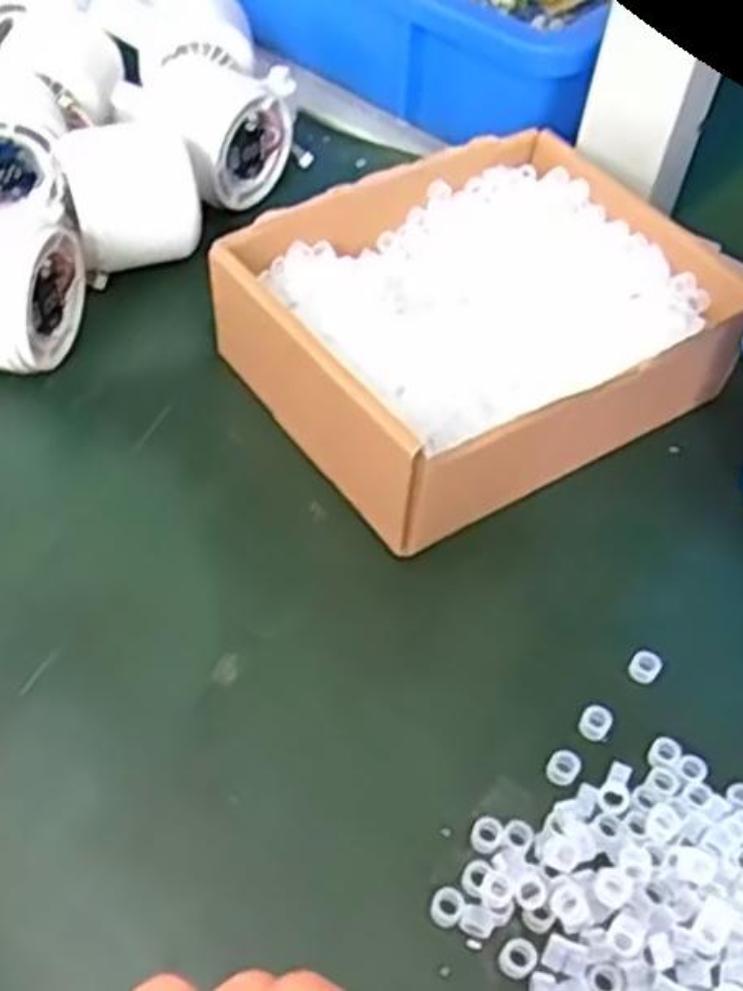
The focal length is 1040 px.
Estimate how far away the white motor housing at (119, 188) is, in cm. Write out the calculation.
Edge pixels: (116, 123), (151, 266)
Real span ~ 6.3 cm
Apparent span = sqrt((151 - 116)**2 + (266 - 123)**2) = 147 px
Distance = focal length * real span / apparent span = 1040 * 6.3 / 147 = 44.6 cm
